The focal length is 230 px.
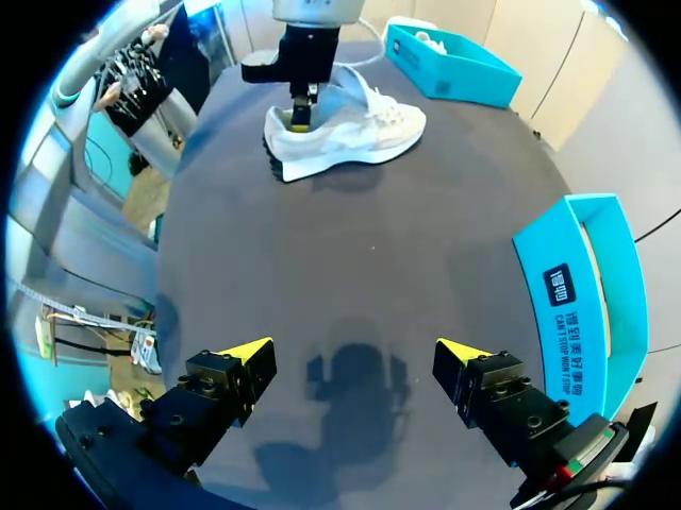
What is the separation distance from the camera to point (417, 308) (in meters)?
0.286

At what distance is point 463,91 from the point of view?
41.5 cm

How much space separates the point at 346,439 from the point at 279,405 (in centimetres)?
10.1

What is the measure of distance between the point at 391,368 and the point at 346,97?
394 millimetres

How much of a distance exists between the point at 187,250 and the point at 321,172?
0.273 m

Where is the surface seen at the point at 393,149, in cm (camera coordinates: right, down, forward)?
(6.5, -19.2, 34.6)

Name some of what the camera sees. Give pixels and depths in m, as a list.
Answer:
- shoe [338,140]: 0.299 m

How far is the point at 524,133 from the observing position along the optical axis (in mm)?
425

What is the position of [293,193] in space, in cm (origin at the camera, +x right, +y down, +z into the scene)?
(-10.0, -10.9, 34.1)

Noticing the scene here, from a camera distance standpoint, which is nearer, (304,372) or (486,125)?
(304,372)

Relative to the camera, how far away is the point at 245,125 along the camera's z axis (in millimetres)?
408

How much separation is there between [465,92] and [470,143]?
0.207 meters

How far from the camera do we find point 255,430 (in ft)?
0.748

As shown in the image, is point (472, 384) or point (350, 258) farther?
point (350, 258)

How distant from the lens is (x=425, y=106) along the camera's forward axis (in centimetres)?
42.5

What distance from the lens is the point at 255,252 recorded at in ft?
1.018

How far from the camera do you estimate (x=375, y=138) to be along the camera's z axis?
316 millimetres

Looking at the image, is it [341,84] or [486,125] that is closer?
[341,84]
